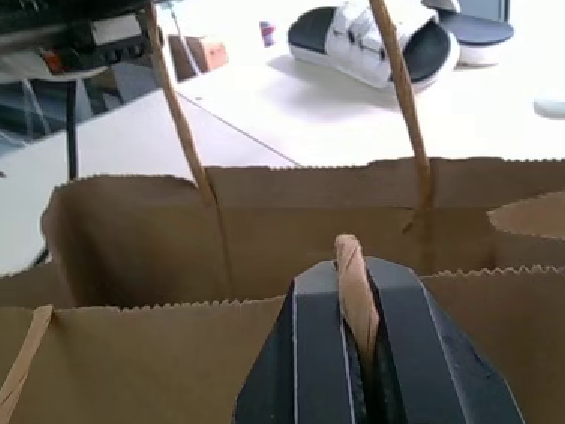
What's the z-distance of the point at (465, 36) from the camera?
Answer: 66.8 centimetres
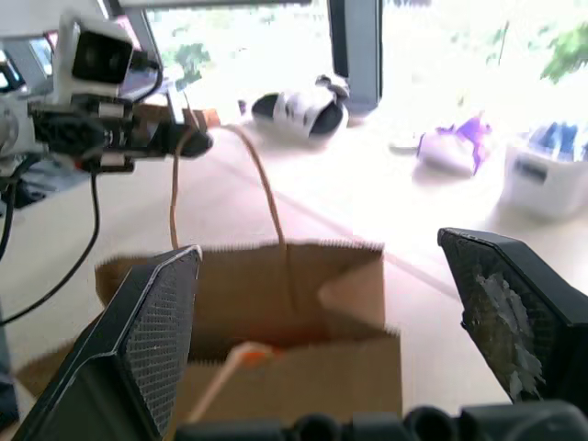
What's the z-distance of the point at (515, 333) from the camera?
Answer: 7.0 centimetres
